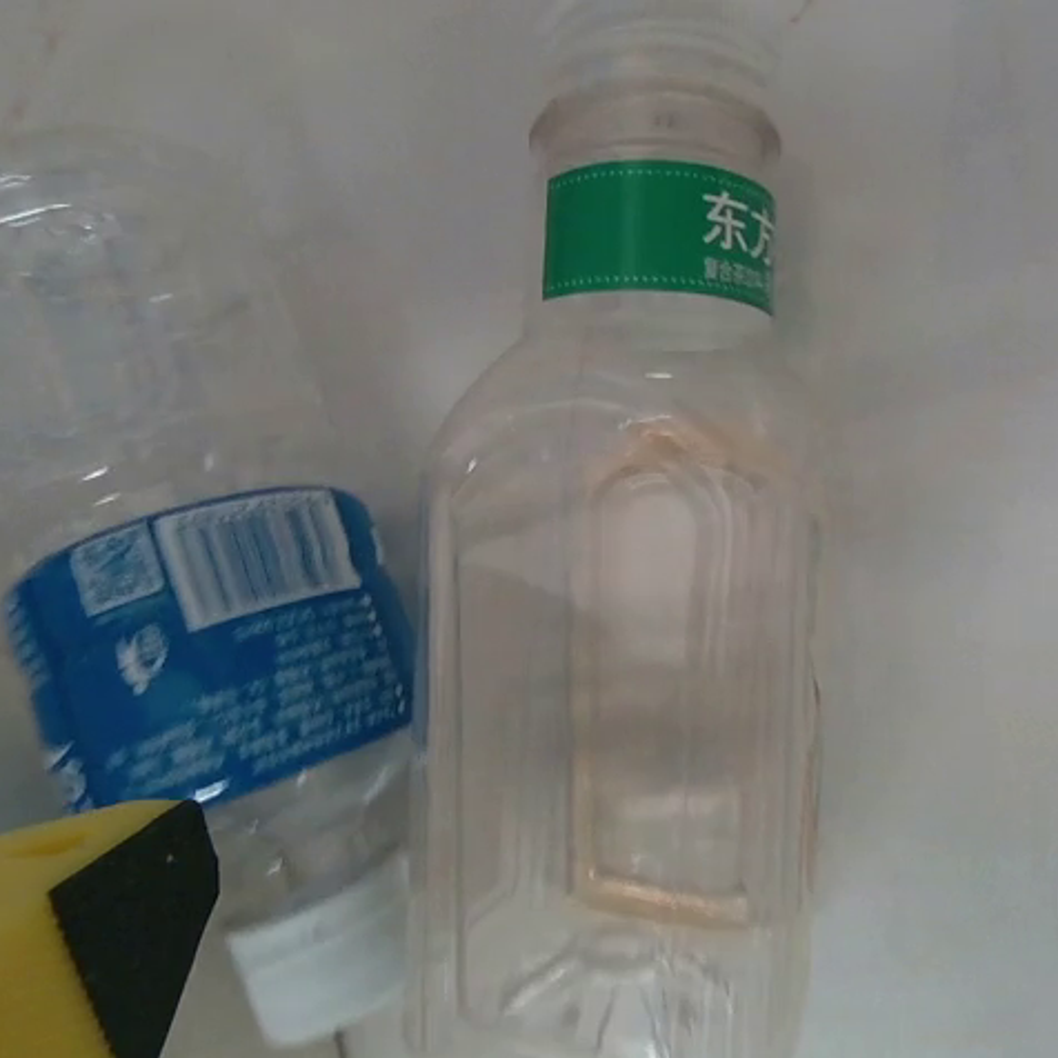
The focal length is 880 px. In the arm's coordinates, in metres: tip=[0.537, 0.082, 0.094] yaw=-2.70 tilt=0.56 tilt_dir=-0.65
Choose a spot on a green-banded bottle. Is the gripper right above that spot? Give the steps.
Green-banded bottle: at (621, 665)
Spot straight below the gripper: (709, 766)
Gap right in the image ~ -0.013 m
Gap up in the image ~ 0.015 m
Image right, in the arm's axes = (cos(yaw), sin(yaw)) = (cos(-2.70), sin(-2.70)) = (-0.904, -0.427)
Image up, in the arm's axes = (-sin(yaw), cos(yaw)) = (0.427, -0.904)
Move = gap right * image right + gap up * image up = -0.013 * (-0.904, -0.427) + 0.015 * (0.427, -0.904) = (0.018, -0.008) m
New position = tip + move = (0.537, 0.082) + (0.018, -0.008) = (0.555, 0.074) m
Distance to move = sqrt(0.018**2 + (-0.008)**2) = 0.01970 m
Lined up (within 0.02 m)? 0.01970 < 0.02, so yes
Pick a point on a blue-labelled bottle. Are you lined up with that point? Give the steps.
Blue-labelled bottle: at (210, 647)
Spot straight below the gripper: (709, 766)
Gap right in the image ~ -0.074 m
Gap up in the image ~ 0.017 m
Image right, in the arm's axes = (cos(yaw), sin(yaw)) = (cos(-2.70), sin(-2.70)) = (-0.904, -0.427)
Image up, in the arm's axes = (-sin(yaw), cos(yaw)) = (0.427, -0.904)
Move = gap right * image right + gap up * image up = -0.074 * (-0.904, -0.427) + 0.017 * (0.427, -0.904) = (0.074, 0.016) m
New position = tip + move = (0.537, 0.082) + (0.074, 0.016) = (0.611, 0.098) m
Distance to move = sqrt(0.074**2 + 0.016**2) = 0.076 m
Lined up (within 0.02 m)? 0.076 >= 0.02, so no
